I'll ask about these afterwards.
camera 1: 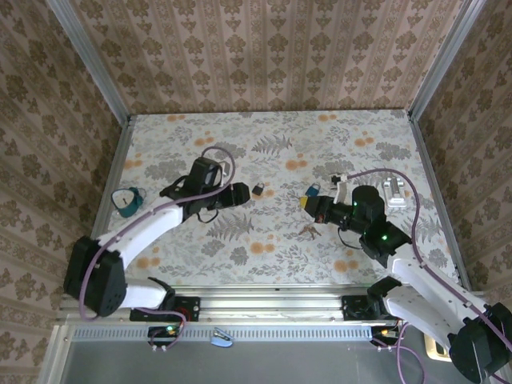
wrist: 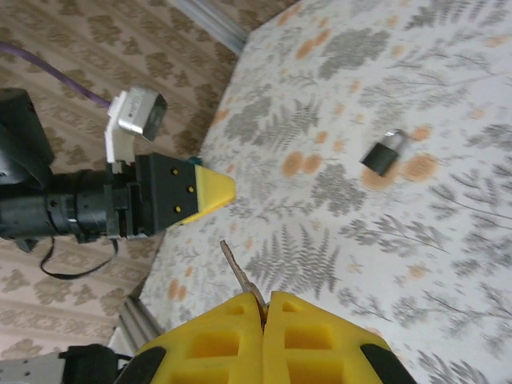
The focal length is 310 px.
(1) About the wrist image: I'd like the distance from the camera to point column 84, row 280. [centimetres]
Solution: 69.9
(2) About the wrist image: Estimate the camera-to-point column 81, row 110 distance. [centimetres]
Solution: 68.0
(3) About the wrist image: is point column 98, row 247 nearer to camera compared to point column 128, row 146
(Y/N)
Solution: N
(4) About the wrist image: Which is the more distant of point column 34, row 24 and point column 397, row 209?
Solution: point column 34, row 24
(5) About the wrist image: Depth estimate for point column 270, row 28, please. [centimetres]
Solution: 72.2
